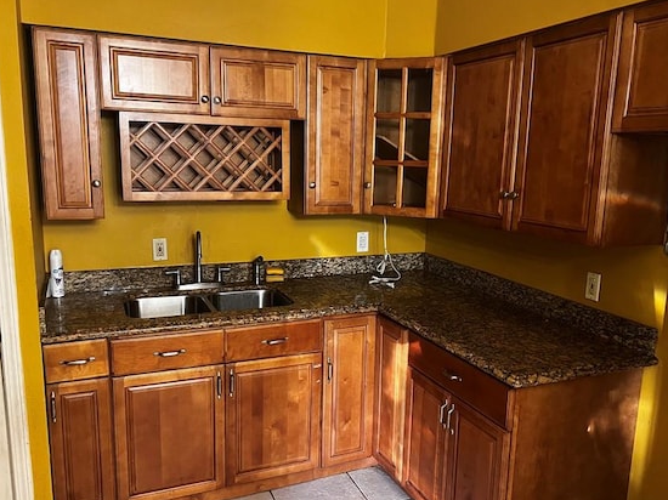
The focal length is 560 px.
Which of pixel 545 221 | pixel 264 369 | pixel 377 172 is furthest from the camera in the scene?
pixel 377 172

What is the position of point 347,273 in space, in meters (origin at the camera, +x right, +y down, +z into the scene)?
(0.08, 0.14, 3.27)

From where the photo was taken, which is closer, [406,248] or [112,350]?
[112,350]

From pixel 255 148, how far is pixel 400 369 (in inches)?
50.5

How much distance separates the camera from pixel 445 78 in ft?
8.77

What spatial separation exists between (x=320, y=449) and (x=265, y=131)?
5.17 feet

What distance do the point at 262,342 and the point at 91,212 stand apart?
935 millimetres

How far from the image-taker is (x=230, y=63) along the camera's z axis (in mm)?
2561

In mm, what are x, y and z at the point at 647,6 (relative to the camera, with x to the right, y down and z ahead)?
(975, -756, 1721)

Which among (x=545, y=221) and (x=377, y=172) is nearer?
(x=545, y=221)

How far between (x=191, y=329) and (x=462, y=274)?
150 cm

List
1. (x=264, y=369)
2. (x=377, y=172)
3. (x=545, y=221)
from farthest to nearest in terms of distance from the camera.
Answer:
(x=377, y=172) → (x=264, y=369) → (x=545, y=221)

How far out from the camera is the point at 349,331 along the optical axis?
8.68ft

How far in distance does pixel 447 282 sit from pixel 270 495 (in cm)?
146

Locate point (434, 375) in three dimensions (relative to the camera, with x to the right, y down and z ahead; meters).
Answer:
(0.42, 0.52, 2.29)

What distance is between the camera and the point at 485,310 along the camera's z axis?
258 centimetres

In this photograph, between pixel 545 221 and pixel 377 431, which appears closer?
pixel 545 221

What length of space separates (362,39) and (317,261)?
1.21 m

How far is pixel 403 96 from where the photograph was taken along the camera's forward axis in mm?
2768

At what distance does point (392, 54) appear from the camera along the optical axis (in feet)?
9.21

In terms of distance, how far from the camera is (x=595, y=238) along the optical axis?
1.91 metres

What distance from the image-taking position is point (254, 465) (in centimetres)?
256

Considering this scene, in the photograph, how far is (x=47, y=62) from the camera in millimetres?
2298
